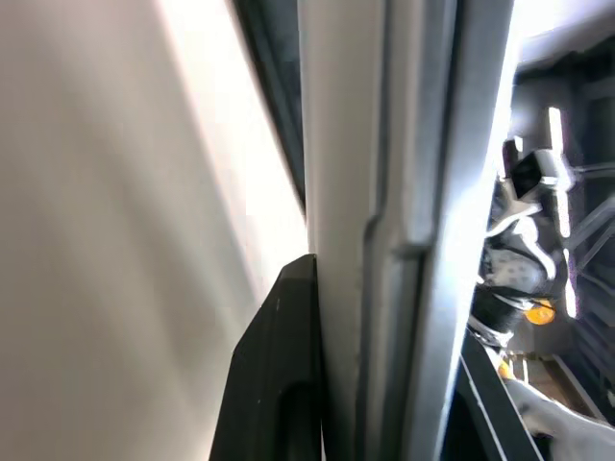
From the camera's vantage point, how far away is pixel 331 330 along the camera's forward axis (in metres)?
0.061

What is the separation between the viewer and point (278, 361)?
6.1 cm

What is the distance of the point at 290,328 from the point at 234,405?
1.5cm

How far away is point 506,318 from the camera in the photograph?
0.386m

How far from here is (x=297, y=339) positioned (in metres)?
0.064

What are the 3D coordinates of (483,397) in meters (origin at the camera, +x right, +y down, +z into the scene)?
(0.029, 0.028, 0.062)

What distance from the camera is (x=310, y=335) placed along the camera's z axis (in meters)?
0.064

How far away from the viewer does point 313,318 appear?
0.067m

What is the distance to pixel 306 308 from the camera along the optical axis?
0.224ft

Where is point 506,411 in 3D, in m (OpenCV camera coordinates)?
(0.032, 0.030, 0.060)

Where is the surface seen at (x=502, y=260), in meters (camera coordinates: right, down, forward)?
(0.191, 0.035, 0.377)

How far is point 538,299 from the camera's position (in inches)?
14.99

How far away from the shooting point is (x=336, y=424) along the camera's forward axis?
0.062m
